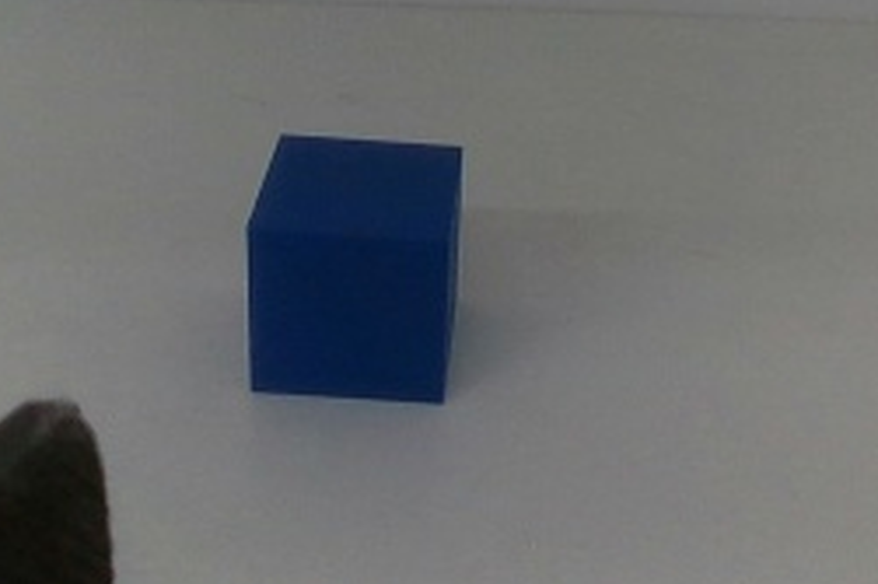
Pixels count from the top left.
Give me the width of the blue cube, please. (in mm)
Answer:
52 mm.
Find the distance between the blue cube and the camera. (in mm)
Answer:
396 mm.
